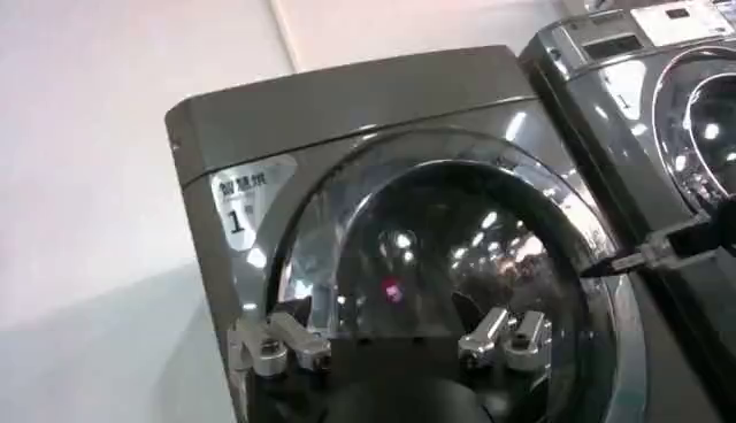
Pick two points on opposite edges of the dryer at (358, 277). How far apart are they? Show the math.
Real size ≈ 59.5 cm
Edges: (211, 308), (606, 226)
Size in pixels = √((606 - 211)² + (308 - 226)²) = 403 px
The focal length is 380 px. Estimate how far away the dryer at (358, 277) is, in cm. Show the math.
Distance = focal length · real size / size in pixels = 380 · 59.5 / 403 = 56.1 cm
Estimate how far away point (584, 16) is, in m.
0.814
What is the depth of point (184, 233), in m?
1.238
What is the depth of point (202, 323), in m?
1.160
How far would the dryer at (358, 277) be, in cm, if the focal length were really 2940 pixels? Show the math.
Distance = focal length · real size / size in pixels = 2940 · 59.5 / 403 = 434.1 cm
